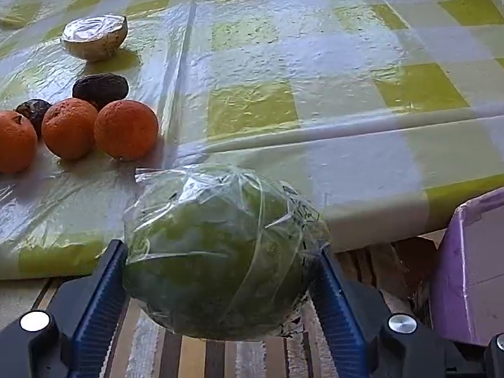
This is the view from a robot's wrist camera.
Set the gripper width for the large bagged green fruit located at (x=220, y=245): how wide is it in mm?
About 52 mm.
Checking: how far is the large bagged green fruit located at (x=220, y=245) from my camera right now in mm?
It's about 96 mm away.
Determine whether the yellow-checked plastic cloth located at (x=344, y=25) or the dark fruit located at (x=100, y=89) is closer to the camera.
That would be the dark fruit.
